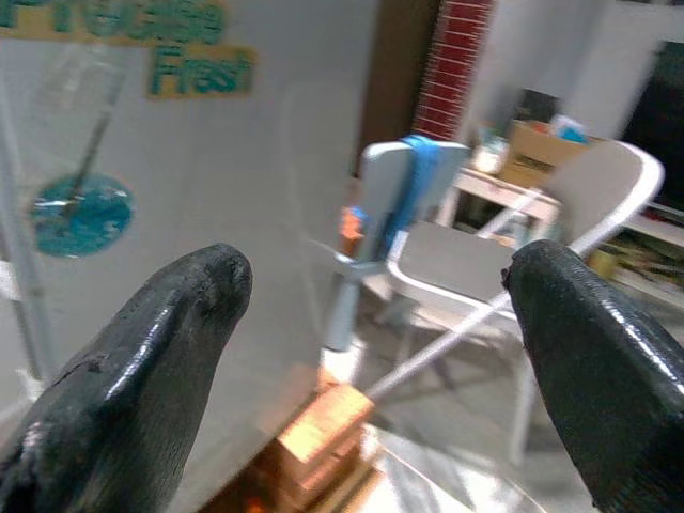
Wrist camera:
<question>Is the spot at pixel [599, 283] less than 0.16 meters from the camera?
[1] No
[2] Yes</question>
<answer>2</answer>
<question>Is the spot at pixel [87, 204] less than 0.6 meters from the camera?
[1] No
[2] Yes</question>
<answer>2</answer>
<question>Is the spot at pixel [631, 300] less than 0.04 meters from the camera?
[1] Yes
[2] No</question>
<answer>2</answer>
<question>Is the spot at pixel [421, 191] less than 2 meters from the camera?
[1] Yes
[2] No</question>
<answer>1</answer>
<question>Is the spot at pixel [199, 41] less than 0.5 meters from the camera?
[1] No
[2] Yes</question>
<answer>2</answer>
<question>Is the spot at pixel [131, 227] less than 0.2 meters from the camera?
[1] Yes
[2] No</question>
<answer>2</answer>
